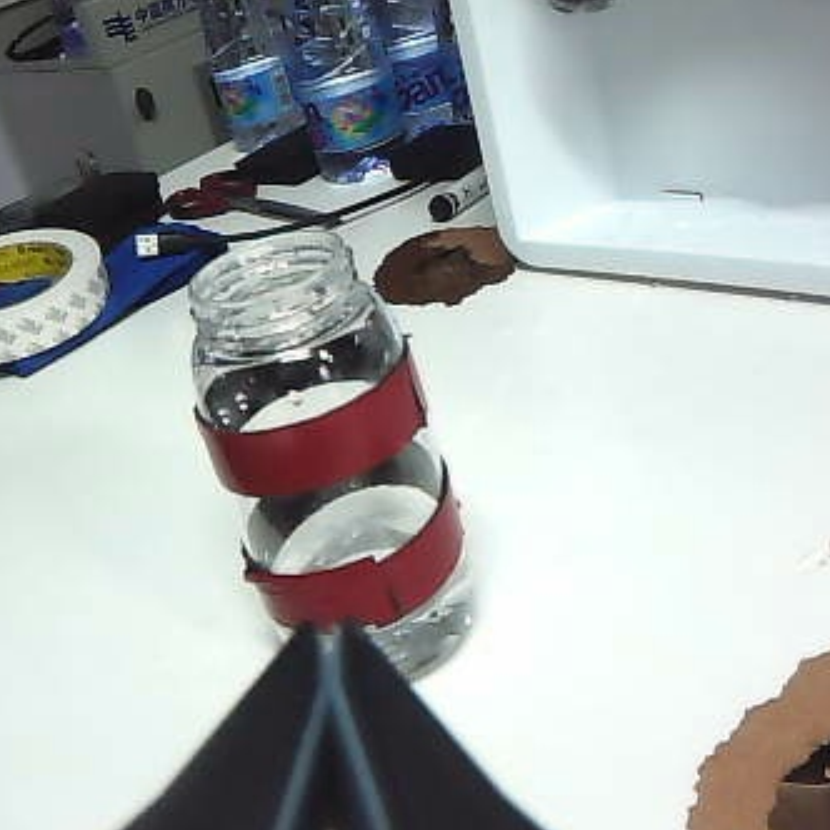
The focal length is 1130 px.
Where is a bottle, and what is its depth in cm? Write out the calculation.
Position in the image: (346, 91)
Edges: (294, 65), (379, 38)
Apparent size = √((379 - 294)² + (65 - 38)²) = 89 px
Real size ≈ 5.9 cm
Distance = focal length · real size / apparent size = 1130 · 5.9 / 89 = 74.9 cm
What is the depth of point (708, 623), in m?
0.32
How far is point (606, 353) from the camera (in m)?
0.47
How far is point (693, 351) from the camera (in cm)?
44.8
